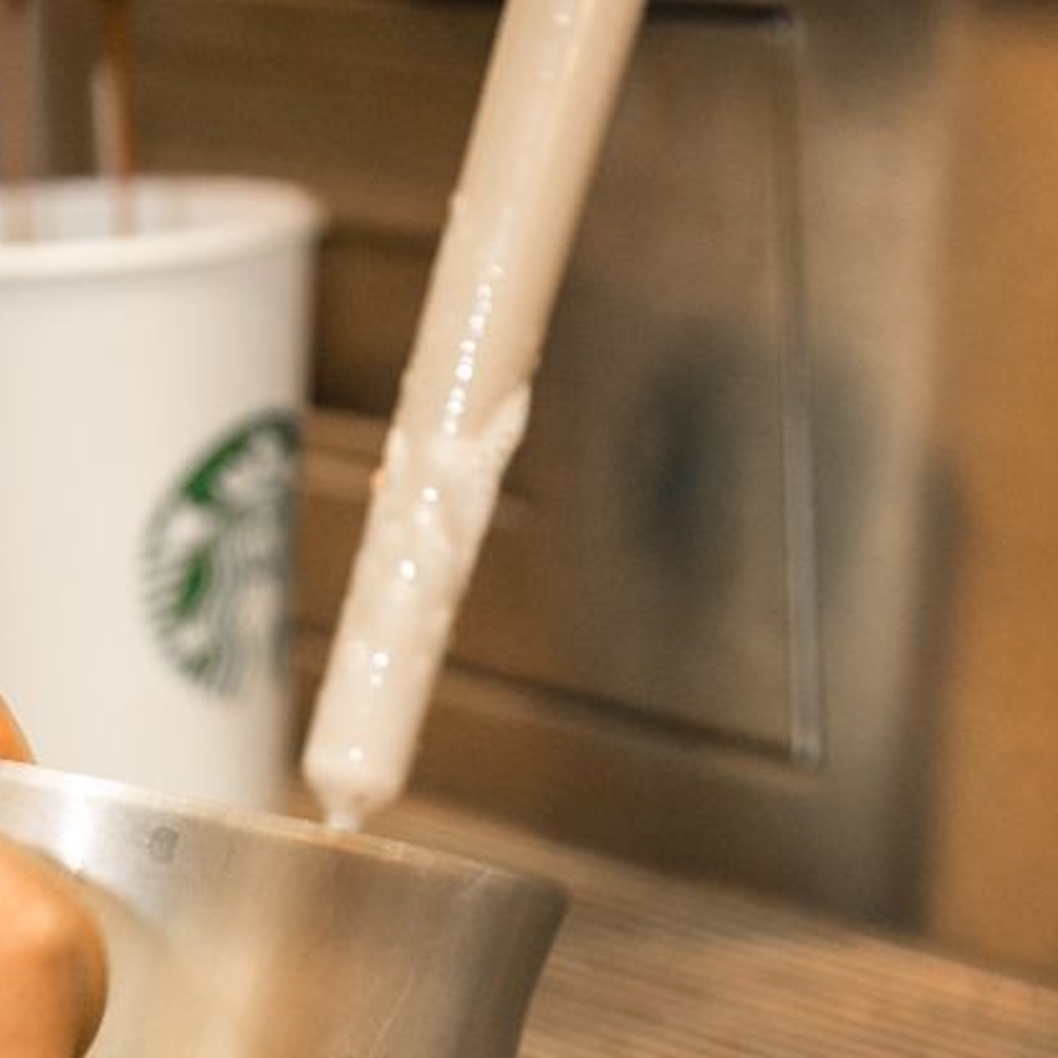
As far as I can tell, the white starbucks cup at (98, 452) is 122 cm from the camera.
The distance between the lens and the point at (421, 1056) is 89 cm.
The estimated depth of the point at (24, 1010) from the camera is 85 cm.
The distance between the lens and the point at (845, 625) is 125 cm.
As far as I can tell, the point at (865, 732) is 124 cm from the camera.
